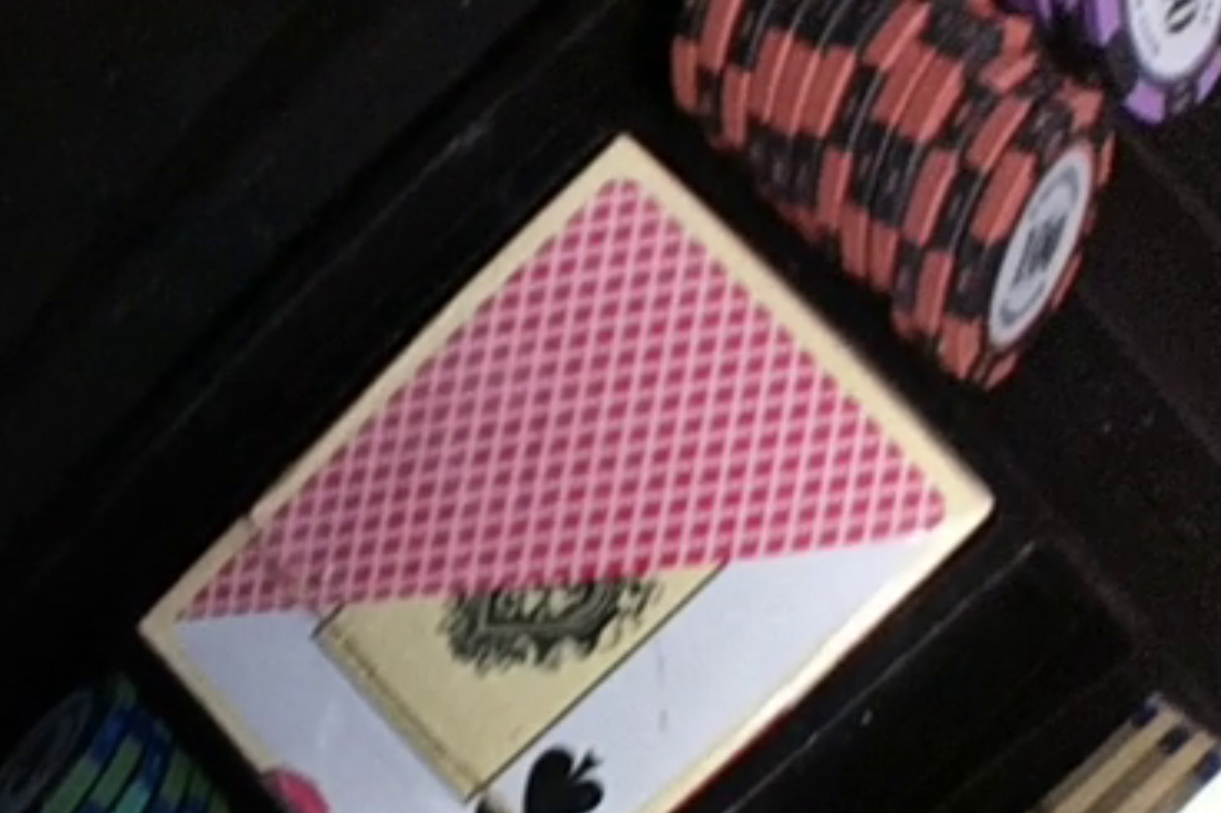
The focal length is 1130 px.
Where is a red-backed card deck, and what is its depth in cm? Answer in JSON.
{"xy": [622, 502], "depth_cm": 13.3}
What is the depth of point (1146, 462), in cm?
13.7
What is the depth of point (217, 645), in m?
0.14
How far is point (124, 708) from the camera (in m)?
0.14
